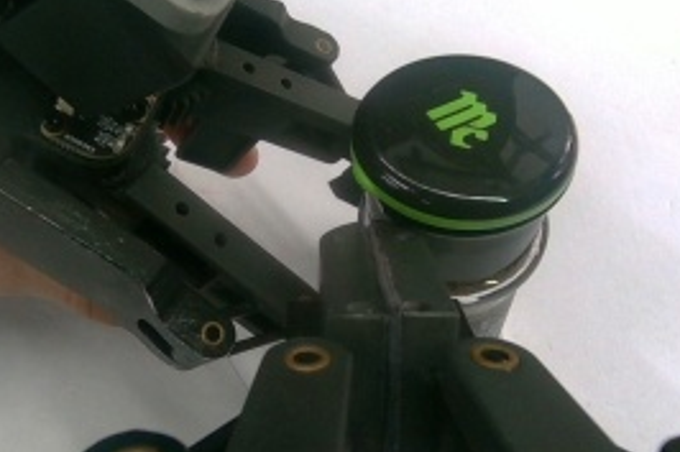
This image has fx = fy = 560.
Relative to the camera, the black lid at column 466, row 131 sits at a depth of 101mm.
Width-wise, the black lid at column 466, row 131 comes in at 40mm.
